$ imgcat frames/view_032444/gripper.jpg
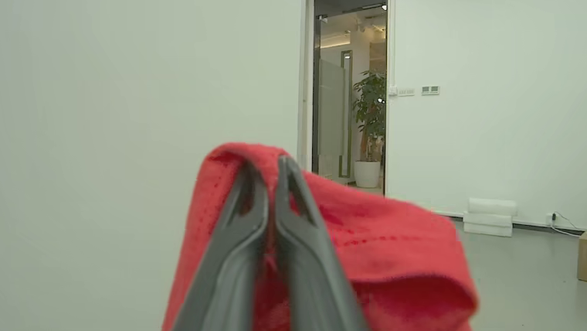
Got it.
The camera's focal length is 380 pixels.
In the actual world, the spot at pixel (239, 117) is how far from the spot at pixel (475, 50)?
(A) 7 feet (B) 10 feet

(B) 10 feet

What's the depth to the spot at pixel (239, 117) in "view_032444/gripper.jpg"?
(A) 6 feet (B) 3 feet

(B) 3 feet

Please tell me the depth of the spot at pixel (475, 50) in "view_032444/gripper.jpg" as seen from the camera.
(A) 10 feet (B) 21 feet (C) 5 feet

(A) 10 feet

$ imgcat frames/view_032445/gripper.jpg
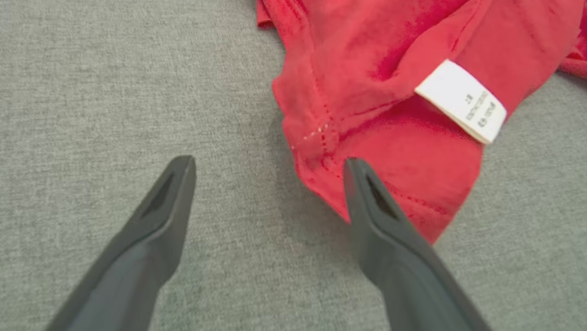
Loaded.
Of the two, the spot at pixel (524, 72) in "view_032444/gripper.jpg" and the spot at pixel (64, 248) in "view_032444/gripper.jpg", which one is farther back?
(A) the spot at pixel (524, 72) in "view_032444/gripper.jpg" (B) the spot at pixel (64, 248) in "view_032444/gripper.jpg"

(A) the spot at pixel (524, 72) in "view_032444/gripper.jpg"

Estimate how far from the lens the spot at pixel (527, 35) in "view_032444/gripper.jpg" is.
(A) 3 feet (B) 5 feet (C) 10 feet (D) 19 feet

(C) 10 feet

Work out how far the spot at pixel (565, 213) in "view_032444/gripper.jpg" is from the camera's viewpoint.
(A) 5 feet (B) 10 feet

(B) 10 feet

